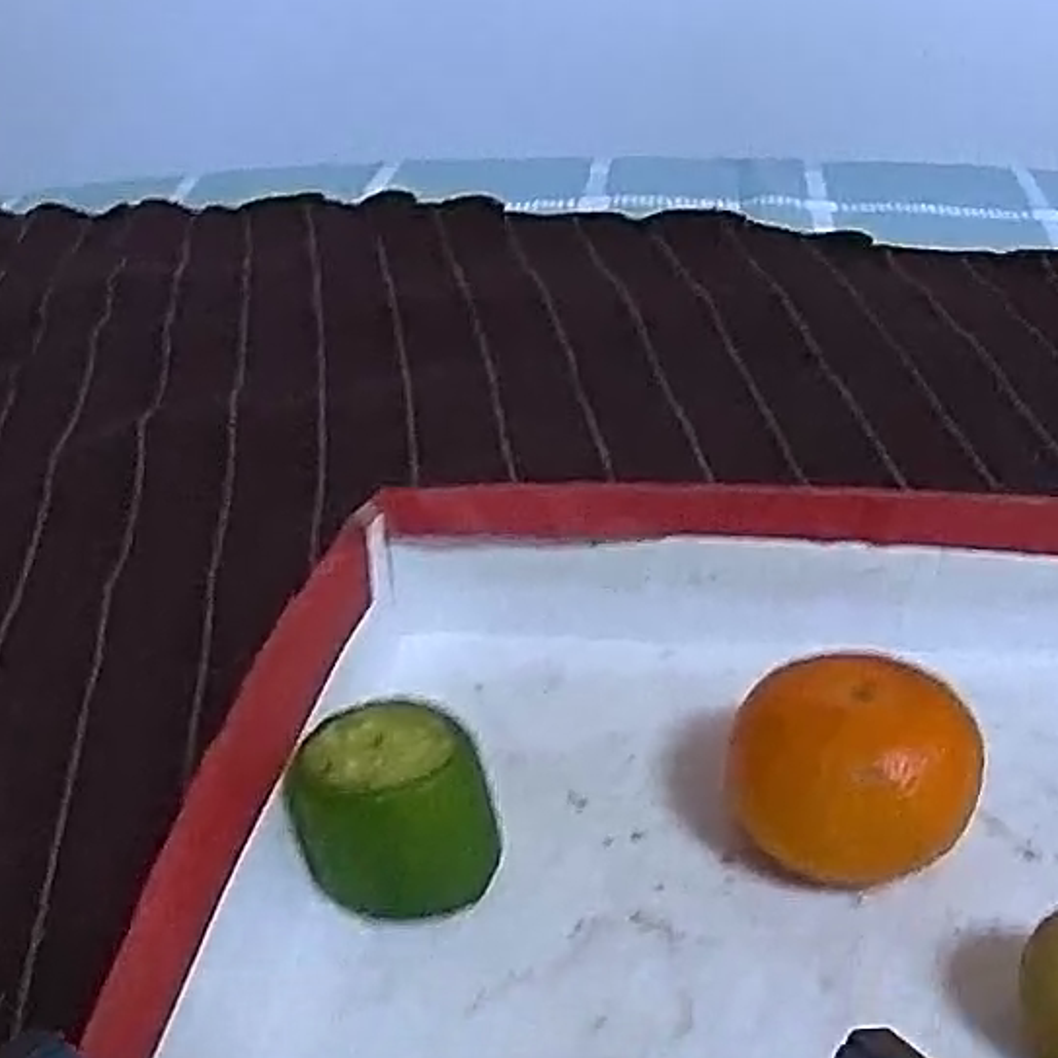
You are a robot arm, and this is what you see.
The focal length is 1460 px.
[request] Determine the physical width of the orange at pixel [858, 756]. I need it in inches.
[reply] 1.7 in
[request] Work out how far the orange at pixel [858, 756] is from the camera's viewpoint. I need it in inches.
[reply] 9.1 in
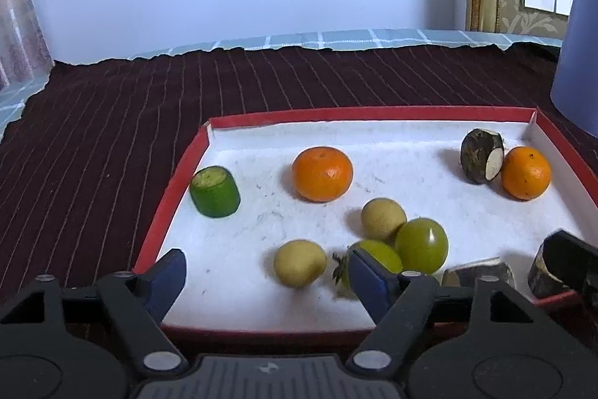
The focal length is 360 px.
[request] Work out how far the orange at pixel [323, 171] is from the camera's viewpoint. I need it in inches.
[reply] 9.6 in
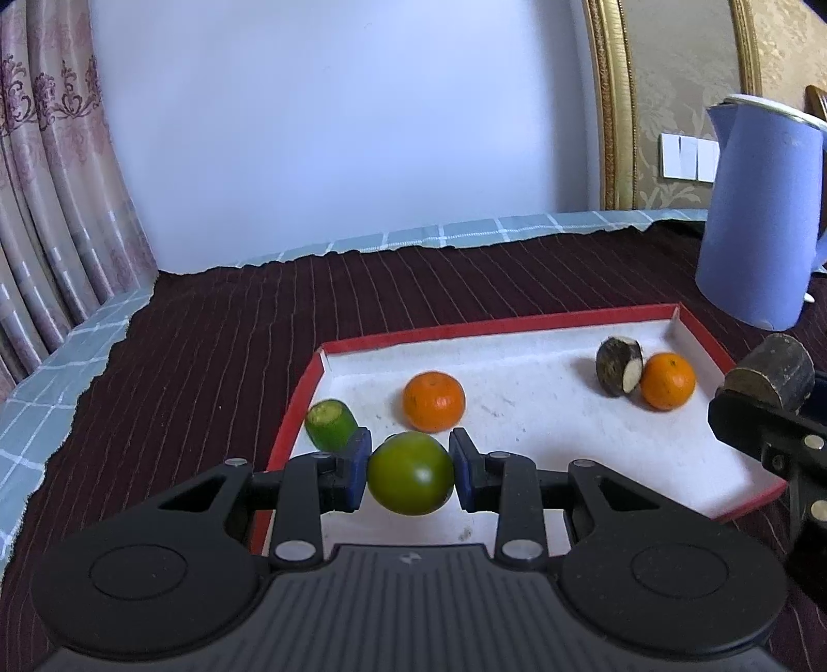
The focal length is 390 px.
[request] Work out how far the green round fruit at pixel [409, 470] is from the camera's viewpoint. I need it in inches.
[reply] 4.6 in
